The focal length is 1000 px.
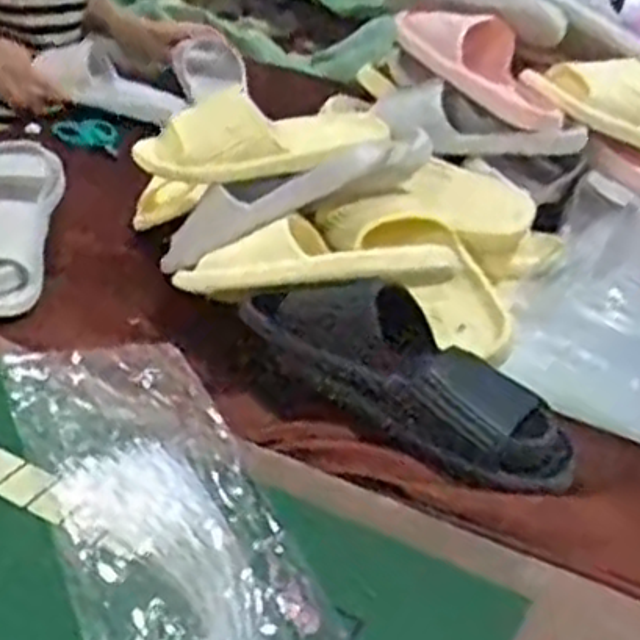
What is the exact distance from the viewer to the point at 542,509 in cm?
77.0

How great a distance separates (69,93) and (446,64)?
1.955 feet

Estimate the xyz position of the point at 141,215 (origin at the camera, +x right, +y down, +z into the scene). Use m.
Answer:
(-0.197, -0.115, 1.105)

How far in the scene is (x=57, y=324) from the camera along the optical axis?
0.954 metres

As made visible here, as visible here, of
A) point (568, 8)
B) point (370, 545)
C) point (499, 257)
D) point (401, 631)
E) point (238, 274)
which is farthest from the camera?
point (568, 8)

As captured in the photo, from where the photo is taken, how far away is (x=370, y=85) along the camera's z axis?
4.105ft

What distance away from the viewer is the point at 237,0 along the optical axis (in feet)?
8.255

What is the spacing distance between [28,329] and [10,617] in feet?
1.345

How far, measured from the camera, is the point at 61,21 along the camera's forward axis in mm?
1696

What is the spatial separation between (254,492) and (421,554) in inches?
4.94

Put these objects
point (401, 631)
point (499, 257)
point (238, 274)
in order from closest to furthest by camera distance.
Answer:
1. point (401, 631)
2. point (238, 274)
3. point (499, 257)

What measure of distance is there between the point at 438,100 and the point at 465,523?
581mm

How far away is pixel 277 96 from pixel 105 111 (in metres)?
0.359

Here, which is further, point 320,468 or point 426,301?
point 426,301

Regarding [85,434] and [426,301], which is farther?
[426,301]

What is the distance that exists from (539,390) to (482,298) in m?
0.110

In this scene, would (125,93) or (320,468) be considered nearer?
(320,468)

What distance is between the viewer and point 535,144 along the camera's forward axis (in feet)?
3.729

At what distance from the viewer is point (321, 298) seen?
84.2 centimetres

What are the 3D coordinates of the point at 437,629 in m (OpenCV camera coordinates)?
(0.074, 0.196, 0.632)

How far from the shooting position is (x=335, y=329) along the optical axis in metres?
0.826

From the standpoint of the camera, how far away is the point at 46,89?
144.7cm

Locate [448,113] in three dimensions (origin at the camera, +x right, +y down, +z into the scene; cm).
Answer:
(14.7, -23.7, 118.0)
